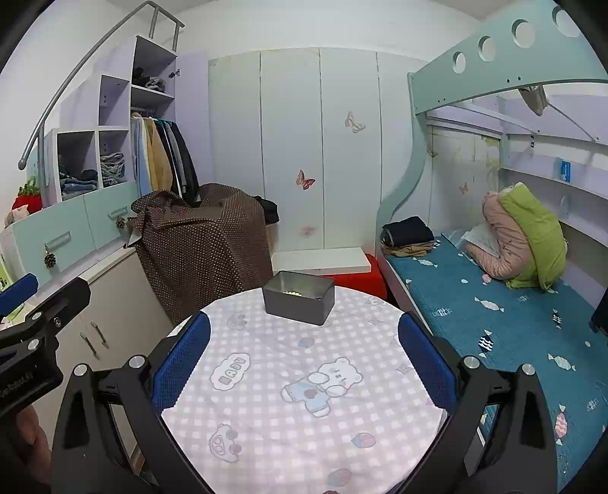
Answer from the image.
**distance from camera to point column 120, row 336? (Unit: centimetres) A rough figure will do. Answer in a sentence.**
Measured from the camera, point column 120, row 336 is 68cm away.

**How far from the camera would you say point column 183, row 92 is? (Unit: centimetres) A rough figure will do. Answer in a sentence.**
Seen from the camera, point column 183, row 92 lies at a depth of 118cm.

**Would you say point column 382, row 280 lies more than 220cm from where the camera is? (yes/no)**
no

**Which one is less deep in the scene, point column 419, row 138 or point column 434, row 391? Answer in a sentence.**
Between point column 419, row 138 and point column 434, row 391, the one closer to the camera is point column 434, row 391.

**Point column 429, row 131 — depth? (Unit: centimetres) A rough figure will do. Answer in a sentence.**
The range from the camera to point column 429, row 131 is 133cm.

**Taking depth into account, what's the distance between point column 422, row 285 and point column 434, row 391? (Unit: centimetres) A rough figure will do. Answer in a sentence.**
Going straight from point column 422, row 285 to point column 434, row 391 covers 114cm.

